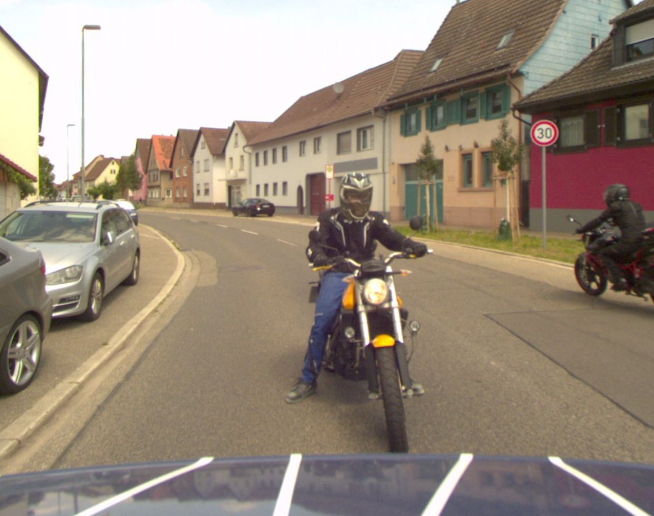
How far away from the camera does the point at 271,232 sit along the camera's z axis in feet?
73.5

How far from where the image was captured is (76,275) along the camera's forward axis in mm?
5898

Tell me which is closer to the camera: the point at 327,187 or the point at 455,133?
the point at 455,133

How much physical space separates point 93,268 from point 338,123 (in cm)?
2646

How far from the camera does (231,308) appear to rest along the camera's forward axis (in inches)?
303

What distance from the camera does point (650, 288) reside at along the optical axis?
6.00 metres

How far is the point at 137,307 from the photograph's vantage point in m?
7.81

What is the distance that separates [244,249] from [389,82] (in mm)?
17237

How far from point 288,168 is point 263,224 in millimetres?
11618

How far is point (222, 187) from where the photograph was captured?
55.3 meters

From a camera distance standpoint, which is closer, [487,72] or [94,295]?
[94,295]

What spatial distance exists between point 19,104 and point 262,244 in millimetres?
12838

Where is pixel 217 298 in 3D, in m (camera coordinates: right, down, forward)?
(-1.88, 0.65, 8.52)

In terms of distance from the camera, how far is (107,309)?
758cm

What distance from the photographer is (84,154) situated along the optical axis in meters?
18.6

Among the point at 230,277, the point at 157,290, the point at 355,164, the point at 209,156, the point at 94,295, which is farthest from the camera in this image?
the point at 209,156

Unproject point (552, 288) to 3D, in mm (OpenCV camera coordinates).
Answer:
(3632, 456, 8576)

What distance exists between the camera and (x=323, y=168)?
109 ft

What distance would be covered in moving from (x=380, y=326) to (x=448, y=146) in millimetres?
20621

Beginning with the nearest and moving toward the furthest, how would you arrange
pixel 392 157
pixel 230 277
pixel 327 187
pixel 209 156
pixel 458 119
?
pixel 230 277 → pixel 458 119 → pixel 392 157 → pixel 327 187 → pixel 209 156

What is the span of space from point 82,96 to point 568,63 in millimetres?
18834

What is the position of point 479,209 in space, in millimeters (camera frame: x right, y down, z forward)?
(6105, -2057, 20816)
